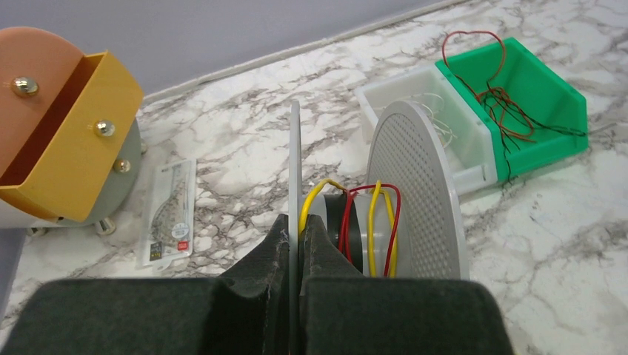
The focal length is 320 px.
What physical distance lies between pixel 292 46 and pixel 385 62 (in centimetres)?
20.1

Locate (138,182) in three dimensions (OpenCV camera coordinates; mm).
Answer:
(-295, 2, 528)

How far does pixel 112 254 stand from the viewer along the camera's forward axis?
0.461 m

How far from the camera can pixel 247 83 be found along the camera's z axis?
618 mm

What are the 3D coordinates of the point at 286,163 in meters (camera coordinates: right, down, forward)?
(-0.047, -0.028, 0.496)

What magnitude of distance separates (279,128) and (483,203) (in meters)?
0.328

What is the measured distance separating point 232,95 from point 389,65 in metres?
0.298

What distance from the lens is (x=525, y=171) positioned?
392 mm

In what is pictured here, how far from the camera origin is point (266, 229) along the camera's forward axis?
44.1 cm

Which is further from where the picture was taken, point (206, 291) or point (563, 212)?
point (563, 212)

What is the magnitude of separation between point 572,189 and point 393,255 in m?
0.369

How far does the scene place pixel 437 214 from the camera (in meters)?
0.135

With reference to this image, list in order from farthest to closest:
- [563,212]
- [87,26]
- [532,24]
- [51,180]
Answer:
[532,24], [87,26], [563,212], [51,180]

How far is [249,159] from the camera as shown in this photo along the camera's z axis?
0.514 metres

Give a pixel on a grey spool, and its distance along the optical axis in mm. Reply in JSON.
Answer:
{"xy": [410, 200], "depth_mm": 163}

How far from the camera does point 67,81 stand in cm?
41.5

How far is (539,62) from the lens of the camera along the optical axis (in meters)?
0.417

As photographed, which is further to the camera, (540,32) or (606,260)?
(540,32)
